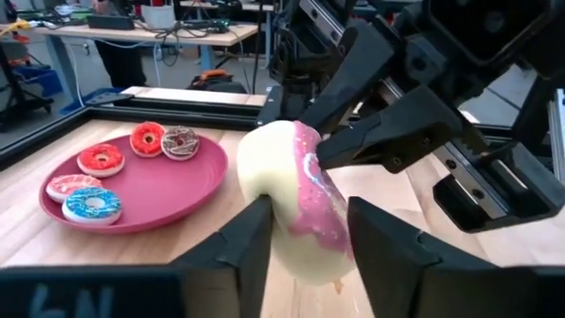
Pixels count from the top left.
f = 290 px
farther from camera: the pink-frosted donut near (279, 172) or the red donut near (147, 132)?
The red donut.
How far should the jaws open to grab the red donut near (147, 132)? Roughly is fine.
4 cm.
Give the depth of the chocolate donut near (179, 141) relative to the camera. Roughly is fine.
39 cm.
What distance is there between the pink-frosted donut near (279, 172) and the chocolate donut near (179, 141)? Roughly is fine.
31 cm.
